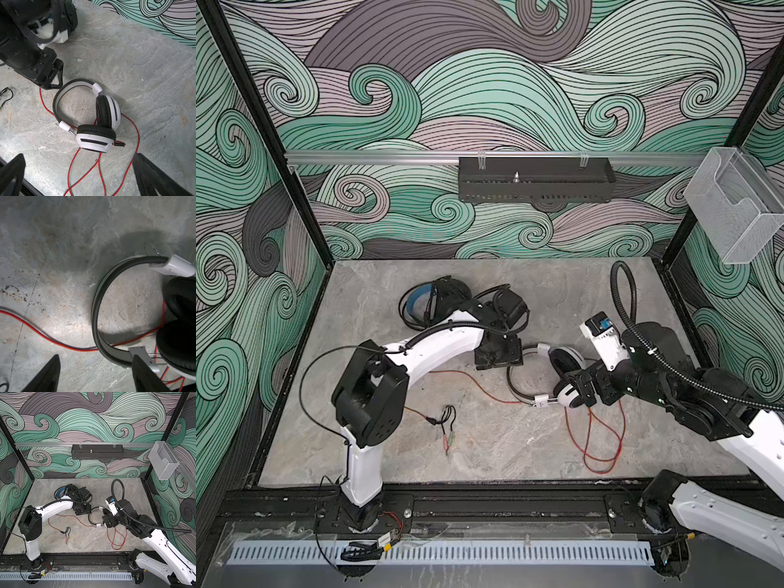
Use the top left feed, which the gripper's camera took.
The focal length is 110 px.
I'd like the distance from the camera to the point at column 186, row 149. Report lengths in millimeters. The camera sees the point at column 186, row 149 at a depth of 391 millimeters.
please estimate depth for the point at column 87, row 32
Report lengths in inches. The z-distance from the camera to the point at column 87, row 32 is 19.0 inches.
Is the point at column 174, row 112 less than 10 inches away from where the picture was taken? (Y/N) N
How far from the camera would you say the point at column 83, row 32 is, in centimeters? The point at column 83, row 32 has a depth from the camera of 47.8 centimeters.
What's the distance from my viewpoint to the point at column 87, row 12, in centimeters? In camera coordinates, the point at column 87, row 12 has a depth of 52.0 centimeters.
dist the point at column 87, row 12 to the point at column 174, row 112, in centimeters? The real-world distance between the point at column 87, row 12 and the point at column 174, row 112 is approximately 53.1 centimeters.
